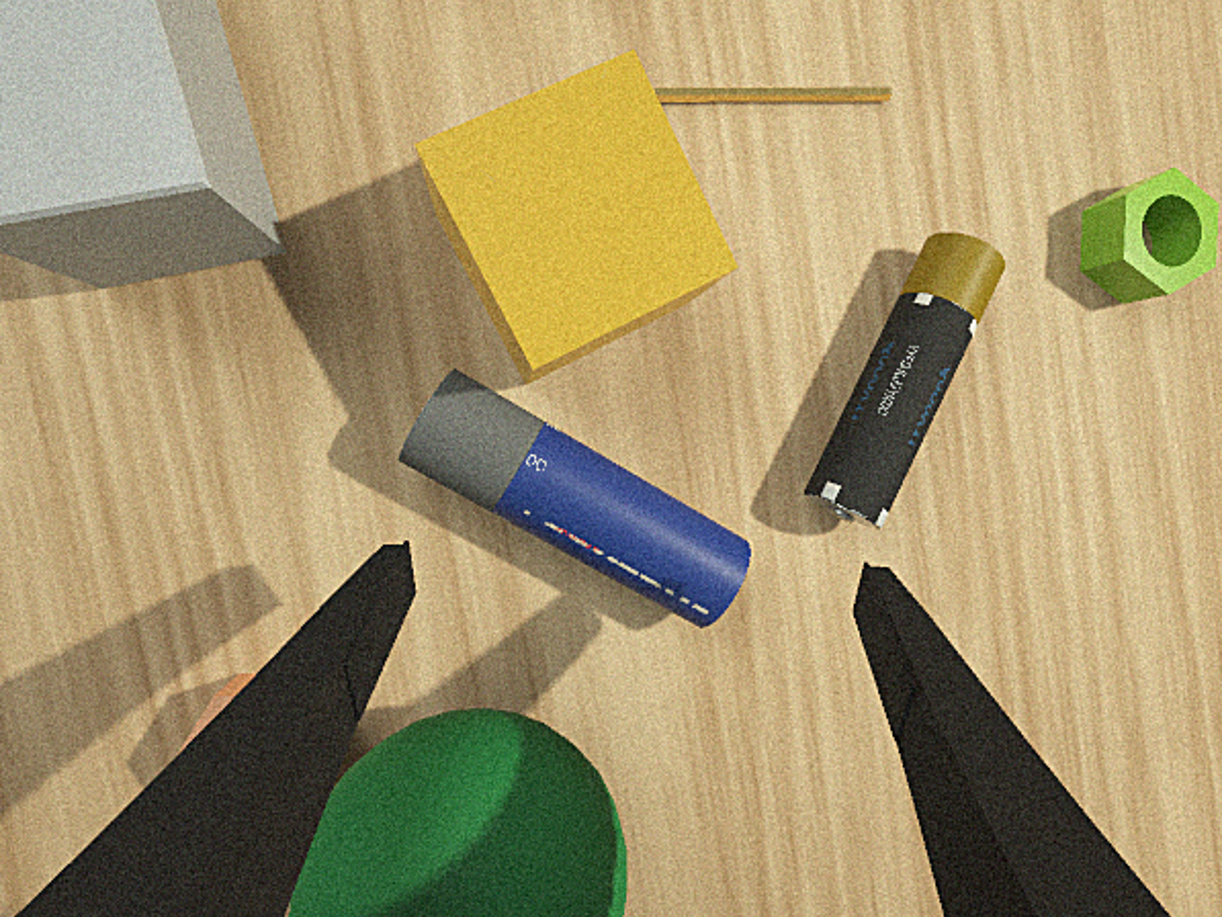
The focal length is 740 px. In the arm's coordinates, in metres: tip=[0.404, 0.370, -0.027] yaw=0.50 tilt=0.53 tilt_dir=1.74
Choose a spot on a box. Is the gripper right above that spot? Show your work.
Box: pixel (125, 127)
Spot straight below the gripper: (616, 555)
Error right in the picture ≈ -0.076 m
Error up in the picture ≈ 0.063 m
Picture right, in the arm's axes = (cos(yaw), sin(yaw)) = (cos(0.50), sin(0.50)) = (0.878, 0.479)
Picture up, in the arm's axes = (-sin(yaw), cos(yaw)) = (-0.479, 0.878)
Move = error right × picture right + error up × picture up = -0.076 × (0.878, 0.479) + 0.063 × (-0.479, 0.878) = (-0.097, 0.019) m
Target = tip + move = (0.404, 0.370) + (-0.097, 0.019) = (0.307, 0.389) m
Distance to move = √((-0.097)² + 0.019²) = 0.099 m
Lined up (within 0.02 m)? 0.099 ≥ 0.02, so no
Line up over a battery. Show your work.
Battery: pixel (576, 500)
Spot straight below the gripper: (616, 555)
Error right in the picture ≈ -0.008 m
Error up in the picture ≈ 0.011 m
Picture right, in the arm's axes = (cos(yaw), sin(yaw)) = (cos(0.50), sin(0.50)) = (0.878, 0.479)
Picture up, in the arm's axes = (-sin(yaw), cos(yaw)) = (-0.479, 0.878)
Move = error right × picture right + error up × picture up = -0.008 × (0.878, 0.479) + 0.011 × (-0.479, 0.878) = (-0.012, 0.006) m
Target = tip + move = (0.404, 0.370) + (-0.012, 0.006) = (0.392, 0.376) m
Distance to move = √((-0.012)² + 0.006²) = 0.013 m
Already lined up (within 0.02 m)? 0.013 < 0.02, so yes
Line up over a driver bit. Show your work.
Driver bit: pixel (770, 93)
Spot straight below the gripper: (616, 555)
Error right in the picture ≈ 0.033 m
Error up in the picture ≈ 0.100 m
Picture right, in the arm's axes = (cos(yaw), sin(yaw)) = (cos(0.50), sin(0.50)) = (0.878, 0.479)
Picture up, in the arm's axes = (-sin(yaw), cos(yaw)) = (-0.479, 0.878)
Move = error right × picture right + error up × picture up = 0.033 × (0.878, 0.479) + 0.100 × (-0.479, 0.878) = (-0.019, 0.104) m
Target = tip + move = (0.404, 0.370) + (-0.019, 0.104) = (0.385, 0.474) m
Distance to move = √((-0.019)² + 0.104²) = 0.106 m
Already lined up (within 0.02 m)? 0.106 ≥ 0.02, so no
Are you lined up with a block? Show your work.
Block: pixel (576, 213)
Spot straight below the gripper: (616, 555)
Error right in the picture ≈ -0.012 m
Error up in the picture ≈ 0.059 m
Picture right, in the arm's axes = (cos(yaw), sin(yaw)) = (cos(0.50), sin(0.50)) = (0.878, 0.479)
Picture up, in the arm's axes = (-sin(yaw), cos(yaw)) = (-0.479, 0.878)
Move = error right × picture right + error up × picture up = -0.012 × (0.878, 0.479) + 0.059 × (-0.479, 0.878) = (-0.039, 0.046) m
Target = tip + move = (0.404, 0.370) + (-0.039, 0.046) = (0.365, 0.416) m
Distance to move = √((-0.039)² + 0.046²) = 0.060 m
Lined up (within 0.02 m)? 0.060 ≥ 0.02, so no
